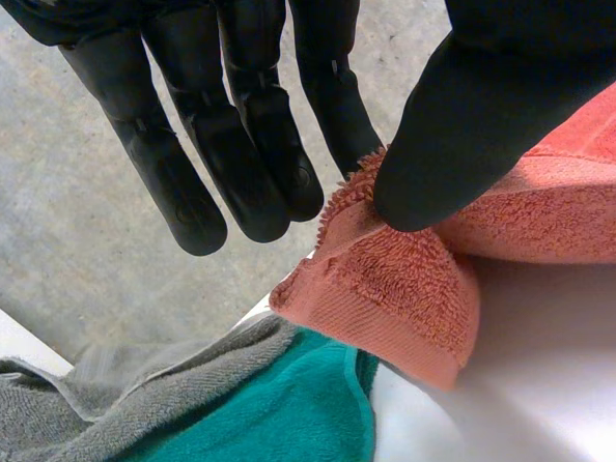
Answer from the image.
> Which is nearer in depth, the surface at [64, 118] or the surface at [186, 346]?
the surface at [186, 346]
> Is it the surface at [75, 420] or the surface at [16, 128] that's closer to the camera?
the surface at [75, 420]
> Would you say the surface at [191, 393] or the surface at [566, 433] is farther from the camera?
the surface at [191, 393]
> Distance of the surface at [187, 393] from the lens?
12.1 inches
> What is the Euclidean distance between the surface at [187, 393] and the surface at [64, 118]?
17.6 inches
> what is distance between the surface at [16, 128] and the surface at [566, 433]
26.4 inches
